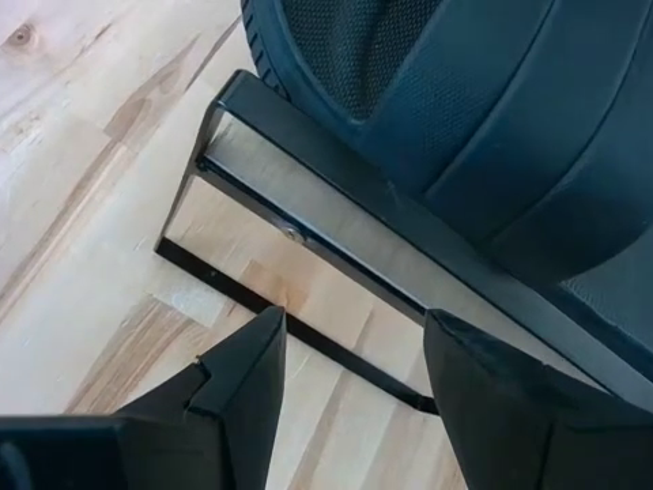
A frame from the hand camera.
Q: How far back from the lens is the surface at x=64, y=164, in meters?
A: The depth is 0.234 m.
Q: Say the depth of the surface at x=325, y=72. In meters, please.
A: The camera is 0.110 m from the surface at x=325, y=72.
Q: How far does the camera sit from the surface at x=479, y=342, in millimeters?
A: Somewhere near 84 mm.
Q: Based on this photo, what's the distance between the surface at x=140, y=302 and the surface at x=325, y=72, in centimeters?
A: About 18.2 cm, straight-line.
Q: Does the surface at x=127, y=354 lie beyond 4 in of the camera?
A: Yep.
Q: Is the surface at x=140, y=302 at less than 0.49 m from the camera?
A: Yep.
